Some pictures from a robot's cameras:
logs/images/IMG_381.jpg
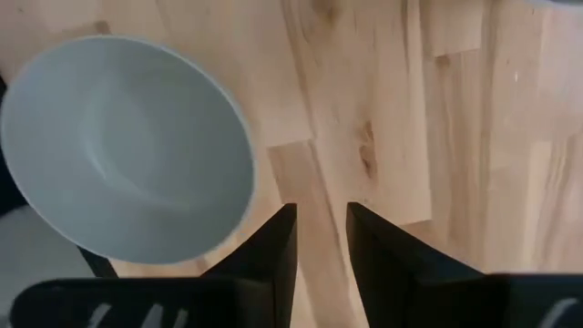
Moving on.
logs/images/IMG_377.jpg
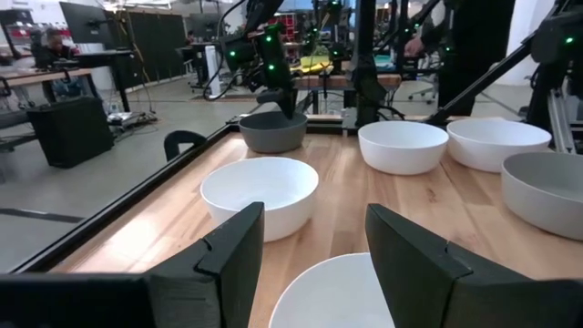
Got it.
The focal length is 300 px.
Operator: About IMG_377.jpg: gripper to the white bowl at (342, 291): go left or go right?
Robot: Right
